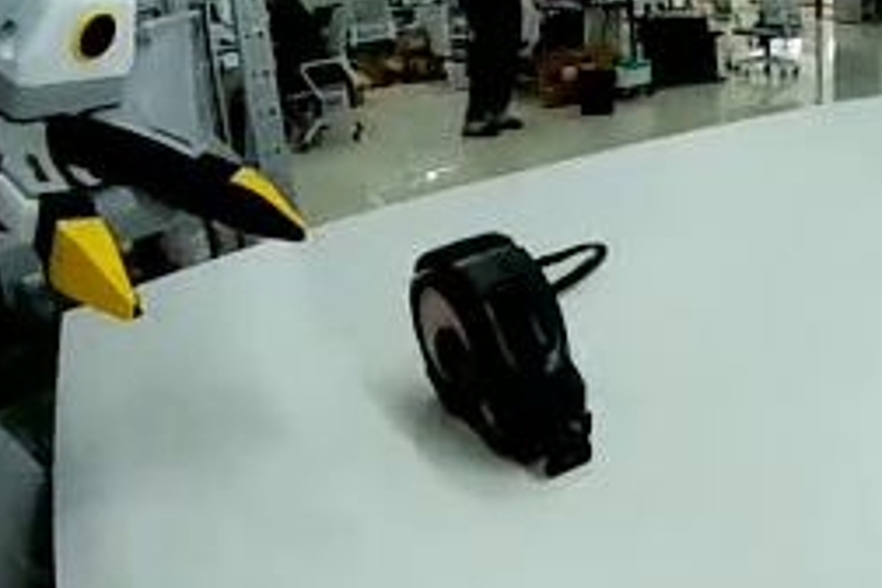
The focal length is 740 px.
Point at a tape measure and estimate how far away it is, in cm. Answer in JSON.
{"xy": [509, 348], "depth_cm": 29.6}
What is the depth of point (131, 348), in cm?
45.6
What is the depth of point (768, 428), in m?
0.322
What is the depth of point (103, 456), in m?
0.340
